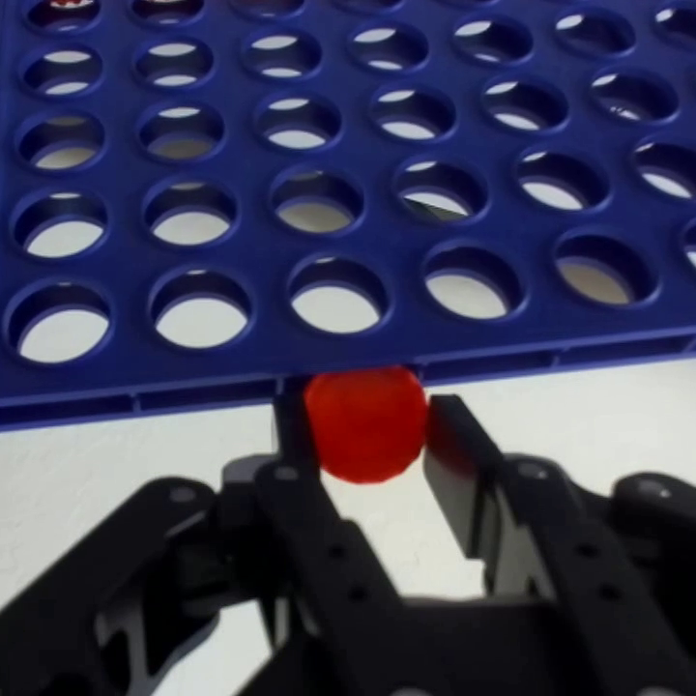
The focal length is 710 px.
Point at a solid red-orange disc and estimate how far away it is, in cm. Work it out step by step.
Position in the image: (366, 404)
Endpoints: (362, 371), (374, 483)
Size in pixels = sqrt((374 - 362)**2 + (483 - 371)**2) = 113 px
Physical size ~ 2.5 cm
Depth = focal length * physical size / size in pixels = 710 * 2.5 / 113 = 15.7 cm
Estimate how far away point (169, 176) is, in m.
0.189
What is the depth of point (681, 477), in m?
0.581
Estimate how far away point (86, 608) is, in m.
0.092
